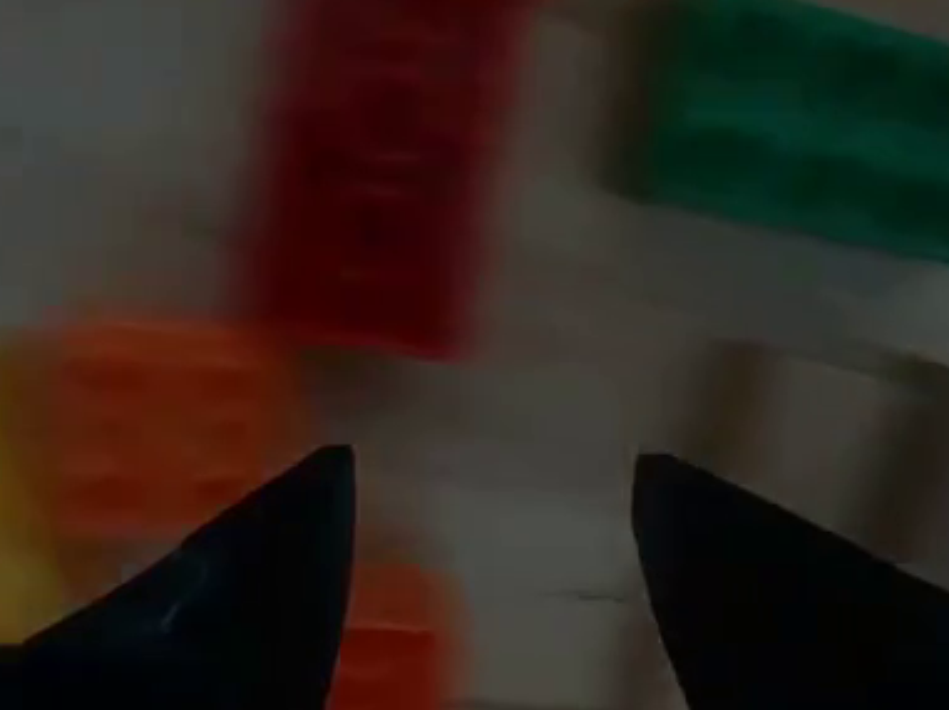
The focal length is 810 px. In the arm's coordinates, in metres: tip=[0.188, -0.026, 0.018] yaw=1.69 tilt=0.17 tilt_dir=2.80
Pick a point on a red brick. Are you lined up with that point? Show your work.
Red brick: at (383, 125)
Going straight down, the gripper lands at: (474, 408)
Gap right in the picture ≈ -0.017 m
Gap up in the picture ≈ 0.046 m
Picture right, in the arm's axes = (cos(yaw), sin(yaw)) = (cos(1.69), sin(1.69)) = (-0.119, 0.993)
Picture up, in the arm's axes = (-sin(yaw), cos(yaw)) = (-0.993, -0.119)
Move = gap right × picture right + gap up × picture up = -0.017 × (-0.119, 0.993) + 0.046 × (-0.993, -0.119) = (-0.044, -0.022) m
Target = tip + move = (0.188, -0.026) + (-0.044, -0.022) = (0.144, -0.048) m
Length of the move = √((-0.044)² + (-0.022)²) = 0.049 m
Lined up (within 0.02 m)? 0.049 ≥ 0.02, so no
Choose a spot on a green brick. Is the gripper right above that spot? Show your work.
Green brick: at (843, 125)
Going straight down, the gripper lands at: (474, 408)
Gap right in the picture ≈ 0.052 m
Gap up in the picture ≈ 0.047 m
Picture right, in the arm's axes = (cos(yaw), sin(yaw)) = (cos(1.69), sin(1.69)) = (-0.119, 0.993)
Picture up, in the arm's axes = (-sin(yaw), cos(yaw)) = (-0.993, -0.119)
Move = gap right × picture right + gap up × picture up = 0.052 × (-0.119, 0.993) + 0.047 × (-0.993, -0.119) = (-0.053, 0.046) m
Target = tip + move = (0.188, -0.026) + (-0.053, 0.046) = (0.135, 0.020) m
Length of the move = √((-0.053)² + 0.046²) = 0.070 m
Lined up (within 0.02 m)? 0.070 ≥ 0.02, so no
